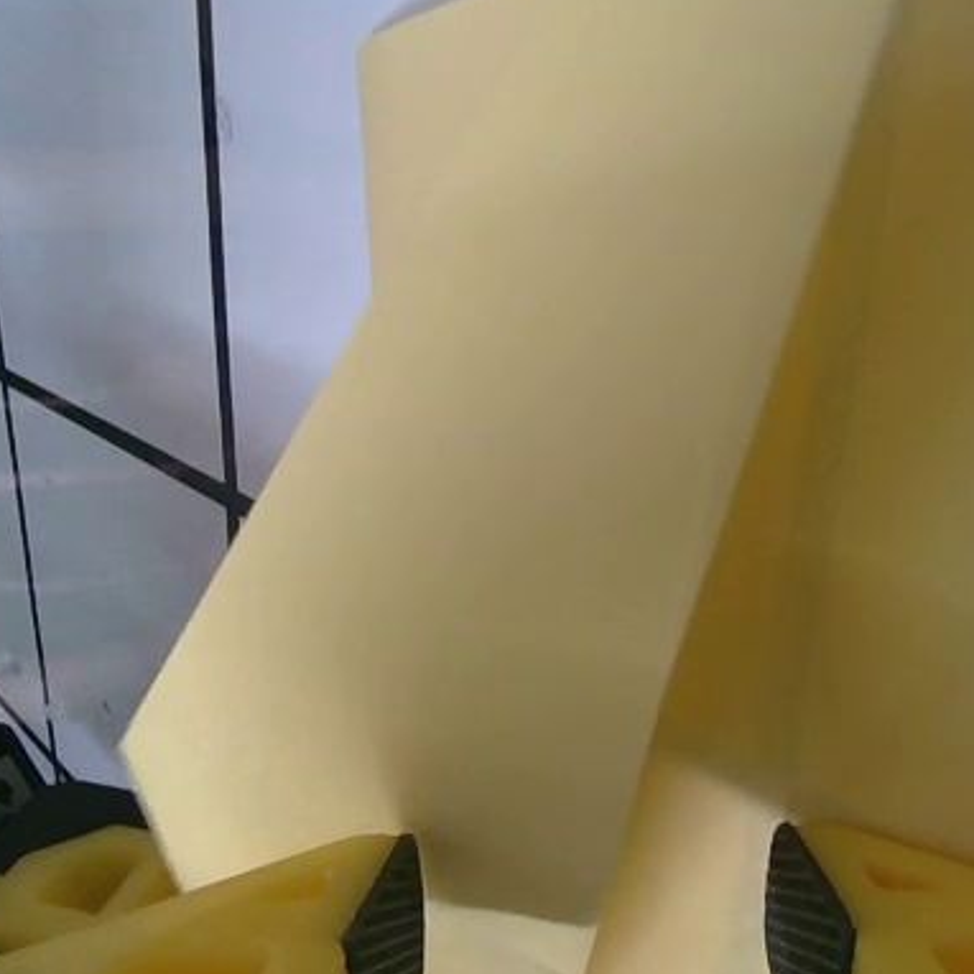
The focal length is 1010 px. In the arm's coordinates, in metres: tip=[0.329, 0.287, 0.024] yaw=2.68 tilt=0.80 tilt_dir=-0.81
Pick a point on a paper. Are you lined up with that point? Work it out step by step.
Paper: pixel (526, 399)
Where the gripper would land if it went straight down: (690, 825)
Offset right in the image ≈ -0.012 m
Offset up in the image ≈ 0.043 m
Image right, in the arm's axes = (cos(yaw), sin(yaw)) = (cos(2.68), sin(2.68)) = (-0.895, 0.445)
Image up, in the arm's axes = (-sin(yaw), cos(yaw)) = (-0.445, -0.895)
Move = offset right * image right + offset up * image up = -0.012 * (-0.895, 0.445) + 0.043 * (-0.445, -0.895) = (-0.008, -0.044) m
Goal = tip + move = (0.329, 0.287) + (-0.008, -0.044) = (0.321, 0.243) m
Length of the move = sqrt((-0.008)^2 + (-0.044)^2) = 0.045 m
Lined up (within 0.02 m)? 0.045 >= 0.02, so no
